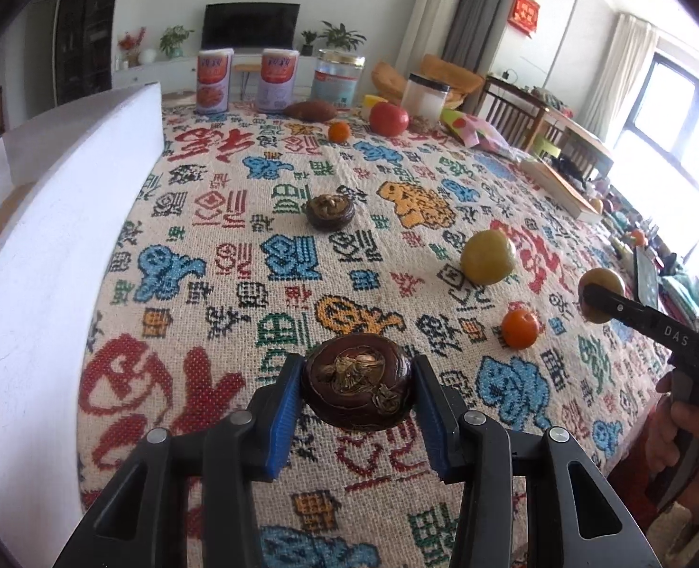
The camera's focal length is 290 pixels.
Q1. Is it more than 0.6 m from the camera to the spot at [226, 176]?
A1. no

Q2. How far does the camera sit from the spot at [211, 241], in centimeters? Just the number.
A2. 21.5

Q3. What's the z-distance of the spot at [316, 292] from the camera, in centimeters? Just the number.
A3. 20.4

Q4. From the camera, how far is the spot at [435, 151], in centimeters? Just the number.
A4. 46.1

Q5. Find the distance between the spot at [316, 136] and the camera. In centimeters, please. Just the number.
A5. 39.4

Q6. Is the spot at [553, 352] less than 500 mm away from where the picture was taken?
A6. yes

